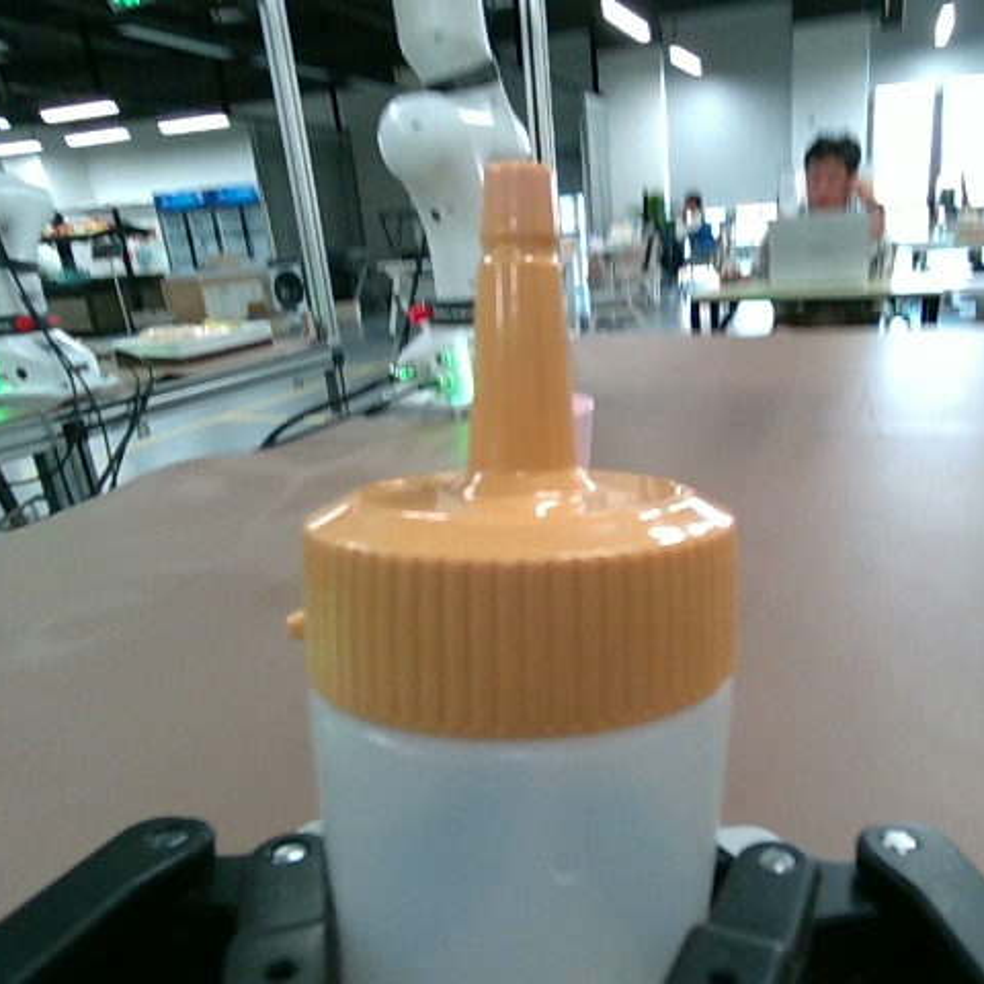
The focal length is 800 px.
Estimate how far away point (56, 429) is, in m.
1.365
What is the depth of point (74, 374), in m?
1.423
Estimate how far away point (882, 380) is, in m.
1.140
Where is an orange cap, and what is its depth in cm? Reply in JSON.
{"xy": [527, 595], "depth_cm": 7.9}
